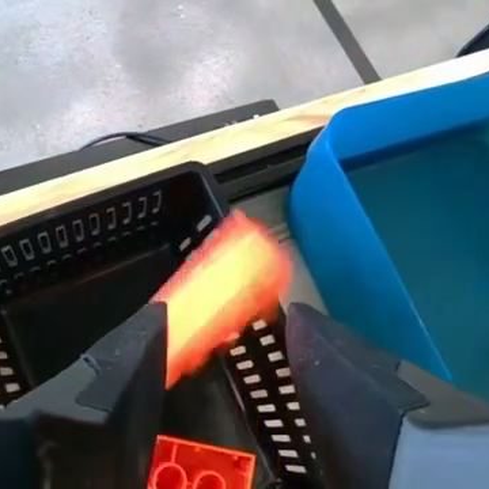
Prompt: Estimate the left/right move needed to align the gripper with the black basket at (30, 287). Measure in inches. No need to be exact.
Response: left 3

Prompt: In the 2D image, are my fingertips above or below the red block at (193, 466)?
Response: above

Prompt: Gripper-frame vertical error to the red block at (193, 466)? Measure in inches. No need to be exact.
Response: down 3

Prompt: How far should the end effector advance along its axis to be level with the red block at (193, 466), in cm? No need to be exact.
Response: 4

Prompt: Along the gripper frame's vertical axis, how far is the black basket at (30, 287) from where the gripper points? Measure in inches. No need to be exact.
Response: down 1

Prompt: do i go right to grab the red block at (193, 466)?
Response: no

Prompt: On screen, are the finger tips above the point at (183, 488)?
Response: yes

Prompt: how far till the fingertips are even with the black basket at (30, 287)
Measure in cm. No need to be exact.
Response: 8

